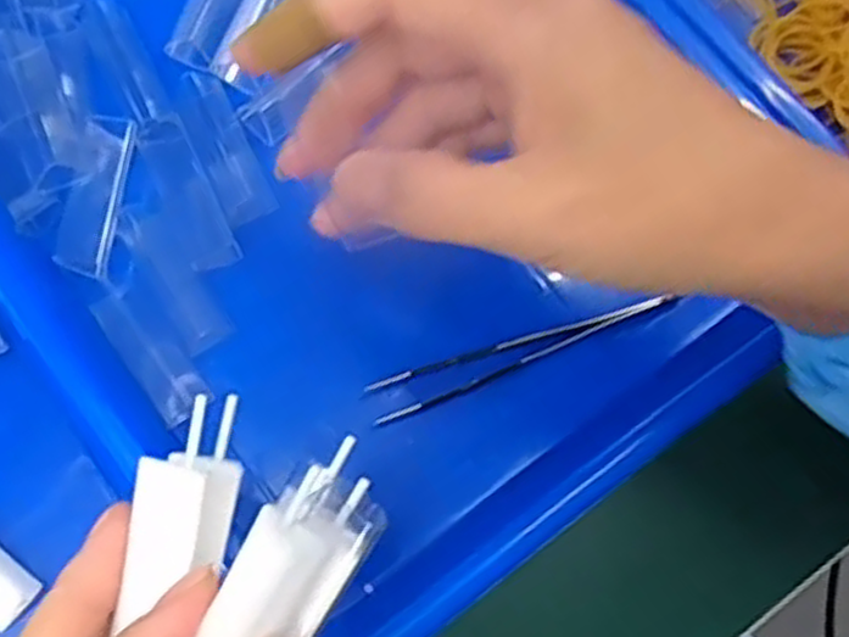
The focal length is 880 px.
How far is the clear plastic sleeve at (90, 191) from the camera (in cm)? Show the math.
Edges: (113, 121), (76, 273)
True span ≈ 5.5 cm
Span in pixels = √((113 - 76)² + (273 - 121)²) = 156 px
Depth = focal length · true span / span in pixels = 880 · 5.5 / 156 = 31.0 cm
